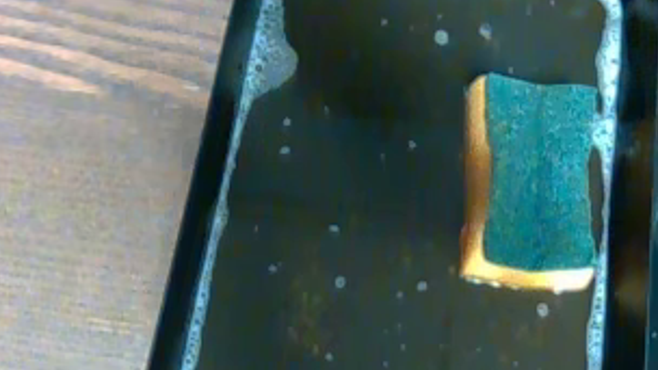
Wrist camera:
Which vertical rule-of-thirds line is the sponge farther from: left or right? Answer in JSON.
=> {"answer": "left"}
Suppose the image is cut down the middle and the two halves trade places. Would the sponge then sit in the left-hand half? Answer in JSON.
=> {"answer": "yes"}
